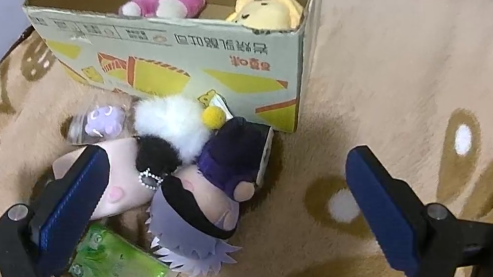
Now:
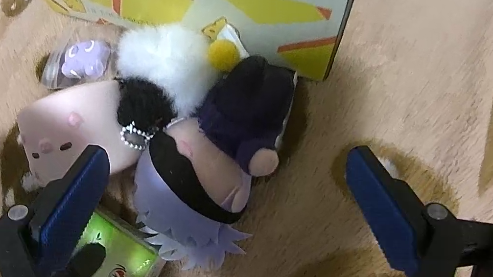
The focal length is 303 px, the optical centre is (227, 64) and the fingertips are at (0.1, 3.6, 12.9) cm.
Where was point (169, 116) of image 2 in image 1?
[176, 164]
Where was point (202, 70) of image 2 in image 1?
[199, 129]
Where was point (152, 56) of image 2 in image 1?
[162, 119]
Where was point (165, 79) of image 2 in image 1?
[172, 136]
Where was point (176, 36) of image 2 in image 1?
[179, 104]
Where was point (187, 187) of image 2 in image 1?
[190, 212]
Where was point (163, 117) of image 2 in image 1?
[171, 164]
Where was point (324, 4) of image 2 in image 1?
[282, 78]
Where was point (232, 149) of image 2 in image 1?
[222, 184]
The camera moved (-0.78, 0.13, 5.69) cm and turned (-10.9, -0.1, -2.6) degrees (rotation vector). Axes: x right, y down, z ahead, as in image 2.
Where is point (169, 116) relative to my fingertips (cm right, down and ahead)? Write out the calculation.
In image 1: (176, 164)
Lens distortion: too large to triangulate
Depth ~ 15.7 cm
Right of the camera = (x - centre x) * depth / focal length = (169 - 227) * 15.7 / 303 = -3.0 cm
Down from the camera = (y - centre y) * depth / focal length = (116 - 64) * 15.7 / 303 = 2.7 cm
Offset = (right, down, depth) - fingertips = (-3.0, 2.7, 15.7) - (0.1, 3.6, 12.9) = (-3.1, -0.9, 2.8) cm
If I closed now, would that point be between the fingertips? no
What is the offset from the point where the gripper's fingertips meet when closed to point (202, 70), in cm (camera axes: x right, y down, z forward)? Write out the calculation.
In image 1: (199, 129)
Lens distortion: small
Corrected for the turn = (199, 129) rotated by (10.9, 0.1, 2.6) degrees = (199, 69)
Shift in x = 199 - 202 = -3 px, too small to triangulate
Depth ~ 14.9 cm
Right of the camera = (x - centre x) * depth / focal length = (202 - 227) * 14.9 / 303 = -1.2 cm
Down from the camera = (y - centre y) * depth / focal length = (70 - 64) * 14.9 / 303 = 0.3 cm
Offset = (right, down, depth) - fingertips = (-1.2, 0.3, 14.9) - (0.1, 3.6, 12.9) = (-1.3, -3.3, 2.0) cm
If I closed now, would that point be between the fingertips? no
